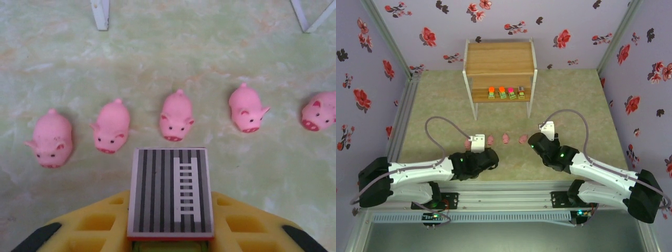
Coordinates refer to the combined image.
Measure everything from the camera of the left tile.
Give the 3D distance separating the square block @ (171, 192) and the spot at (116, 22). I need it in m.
0.26

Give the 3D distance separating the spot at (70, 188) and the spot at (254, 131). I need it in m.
0.19

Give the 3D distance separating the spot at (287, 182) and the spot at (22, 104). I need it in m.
0.28

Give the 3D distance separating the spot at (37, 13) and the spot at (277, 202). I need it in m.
0.35

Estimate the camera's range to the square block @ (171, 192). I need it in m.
0.07

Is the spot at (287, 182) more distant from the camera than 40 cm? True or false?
false

